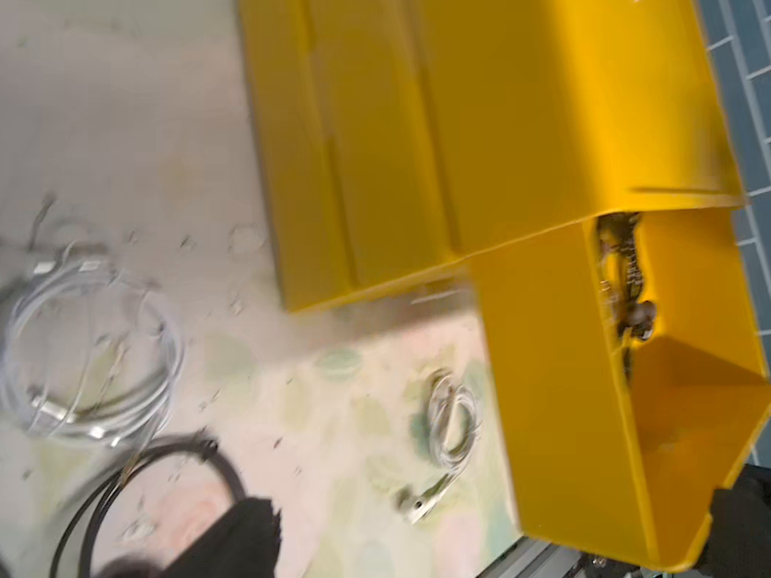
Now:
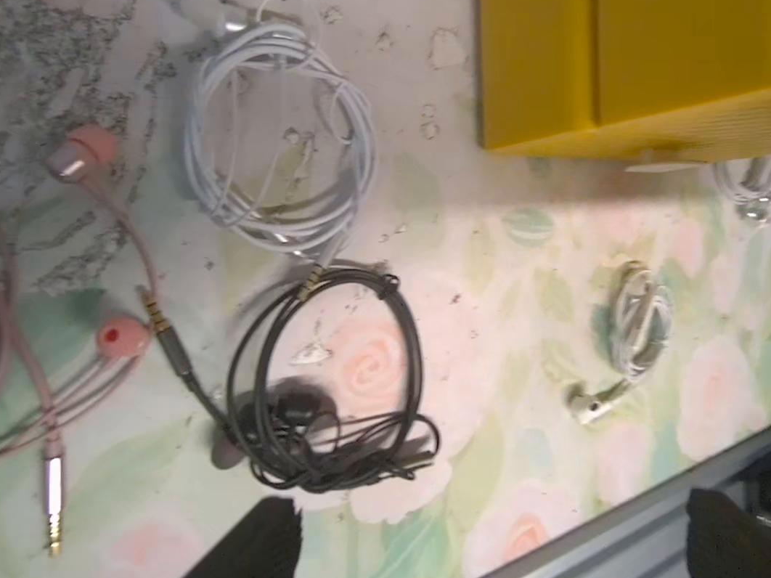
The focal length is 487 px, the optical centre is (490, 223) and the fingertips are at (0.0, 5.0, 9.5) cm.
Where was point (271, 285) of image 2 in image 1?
[92, 477]
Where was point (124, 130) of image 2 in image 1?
out of view
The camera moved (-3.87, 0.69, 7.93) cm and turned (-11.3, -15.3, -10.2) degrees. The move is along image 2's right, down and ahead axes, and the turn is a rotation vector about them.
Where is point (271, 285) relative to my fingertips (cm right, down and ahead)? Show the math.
Match in image 1: (92, 477)
Lens distortion: small
With the camera's turn undone = (92, 477) rotated by (11.3, 15.3, 10.2) degrees = (267, 289)
Shift in x = 267 - 271 = -4 px, too small to triangulate
Estimated depth: about 19.0 cm
Right of the camera: about -8.5 cm
Down from the camera: about 2.2 cm
From the fingertips = (right, down, depth) - fingertips = (-8.5, 2.2, 19.0) - (0.0, 5.0, 9.5) = (-8.5, -2.8, 9.5) cm
Between the fingers? no
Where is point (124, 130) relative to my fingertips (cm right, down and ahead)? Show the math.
Match in image 1: out of view, so can't triangulate
Estimated depth: about 16.4 cm
Right of the camera = (x - centre x) * depth / focal length = (124 - 490) * 16.4 / 487 = -12.3 cm
Down from the camera = (y - centre y) * depth / focal length = (130 - 223) * 16.4 / 487 = -3.1 cm
From the fingertips = (right, down, depth) - fingertips = (-12.3, -3.1, 16.4) - (0.0, 5.0, 9.5) = (-12.3, -8.1, 6.9) cm
Between the fingers? no
